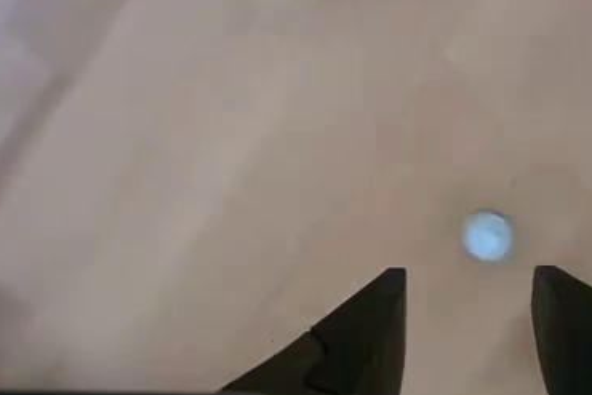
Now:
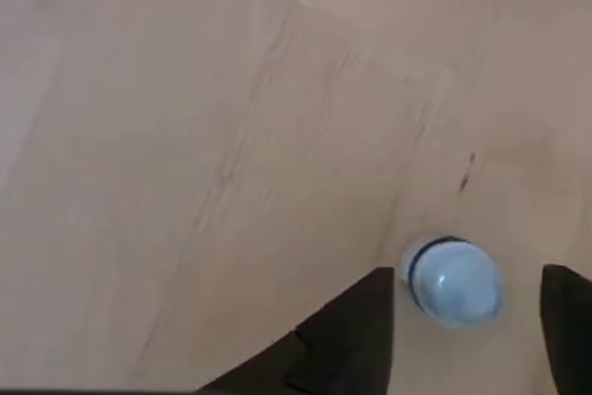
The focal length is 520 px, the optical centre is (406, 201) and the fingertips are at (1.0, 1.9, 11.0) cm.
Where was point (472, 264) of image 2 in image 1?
[499, 229]
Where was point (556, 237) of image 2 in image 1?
[566, 227]
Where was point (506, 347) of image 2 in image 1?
[512, 284]
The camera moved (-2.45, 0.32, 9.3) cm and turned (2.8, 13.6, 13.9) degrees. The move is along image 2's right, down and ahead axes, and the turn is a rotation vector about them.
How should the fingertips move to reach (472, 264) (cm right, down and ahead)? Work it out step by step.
Same point in image 1: (499, 229)
Lens distortion: small
With the camera's turn undone = (499, 229) rotated by (-2.8, -13.6, -13.9) degrees = (383, 246)
Disparity in x = 383 - 472 = -89 px
Pixels from centre = 383 - 406 = -23 px
Depth = (focal length × move right - pixels from centre × move ahead) / disparity = (520 × (-2.45) - (-23) × 9.3) / (-89) = (-1274 - (-213.9)) / (-89) = -1060.1 / (-89) = 11.9 cm
Right of the camera = (x - centre x) × depth / focal length = (472 - 406) × 11.9 / 520 = 1.5 cm
Down from the camera = (y - centre y) × depth / focal length = (264 - 201) × 11.9 / 520 = 1.4 cm
From the fingertips = (right, down, depth) - fingertips = (1.5, 1.4, 11.9) - (1.0, 1.9, 11.0) = (0.5, -0.5, 0.9) cm
Is that point where the fingertips would close? maybe
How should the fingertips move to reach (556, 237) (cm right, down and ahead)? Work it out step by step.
Same point in image 1: (566, 227)
Lens distortion: small
With the camera's turn undone = (566, 227) rotated by (-2.8, -13.6, -13.9) degrees = (444, 228)
Disparity in x = 444 - 556 = -112 px
Pixels from centre = 444 - 406 = 38 px
Depth = (focal length × move right - pixels from centre × move ahead) / disparity = (520 × (-2.45) - 38 × 9.3) / (-112) = (-1274 - 353.4) / (-112) = -1627.4 / (-112) = 14.5 cm
Right of the camera = (x - centre x) × depth / focal length = (556 - 406) × 14.5 / 520 = 4.2 cm
Down from the camera = (y - centre y) × depth / focal length = (237 - 201) × 14.5 / 520 = 1.0 cm
From the fingertips = (right, down, depth) - fingertips = (4.2, 1.0, 14.5) - (1.0, 1.9, 11.0) = (3.2, -0.9, 3.5) cm
Is that point where the fingertips would close? no
